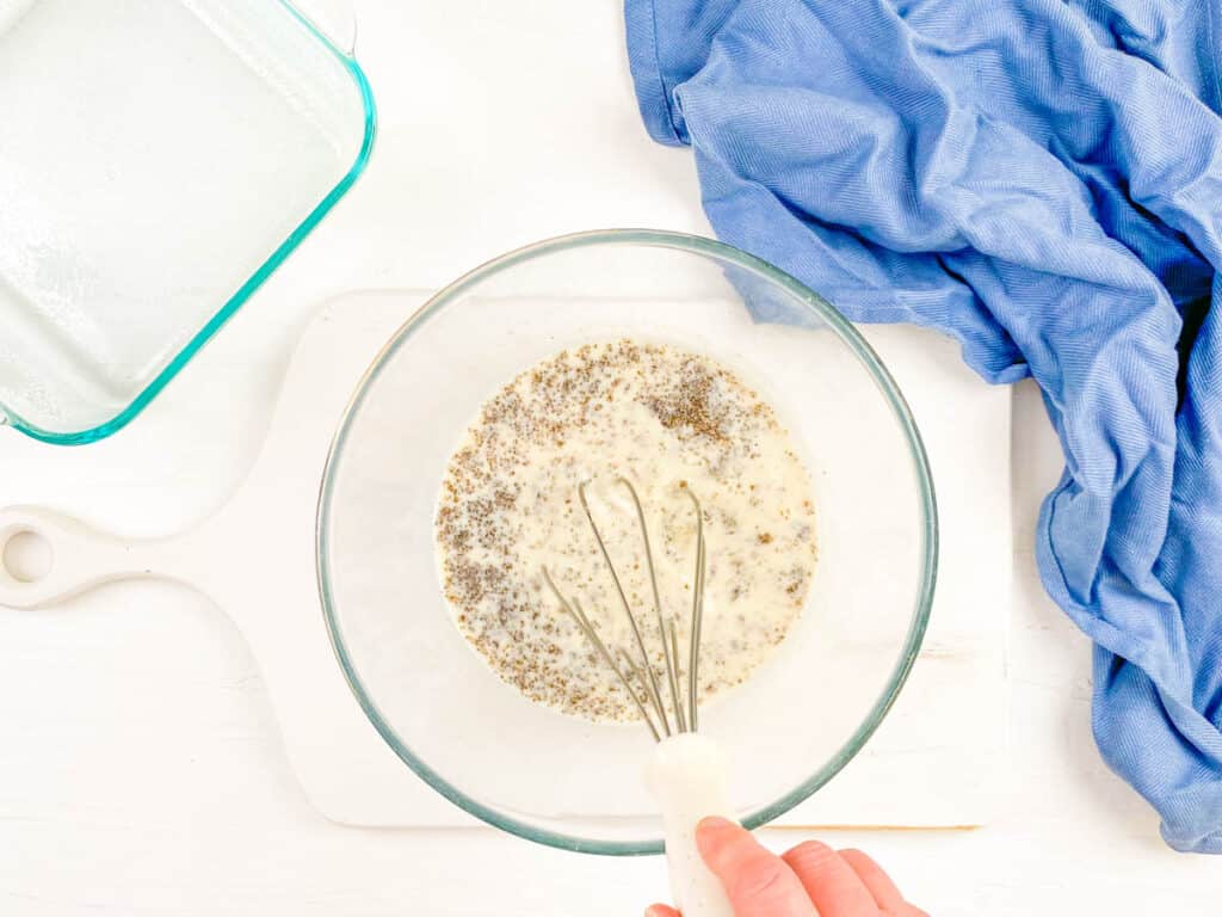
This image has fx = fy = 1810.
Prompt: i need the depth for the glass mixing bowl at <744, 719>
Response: 73.8 centimetres

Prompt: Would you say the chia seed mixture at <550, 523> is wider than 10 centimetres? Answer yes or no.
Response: yes

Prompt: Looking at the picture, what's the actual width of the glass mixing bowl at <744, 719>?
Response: 25.2 centimetres

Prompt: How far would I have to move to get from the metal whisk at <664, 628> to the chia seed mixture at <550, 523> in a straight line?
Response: 6.6 centimetres

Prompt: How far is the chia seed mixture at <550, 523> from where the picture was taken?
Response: 74.1 centimetres

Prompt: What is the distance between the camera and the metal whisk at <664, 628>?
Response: 71.6 centimetres

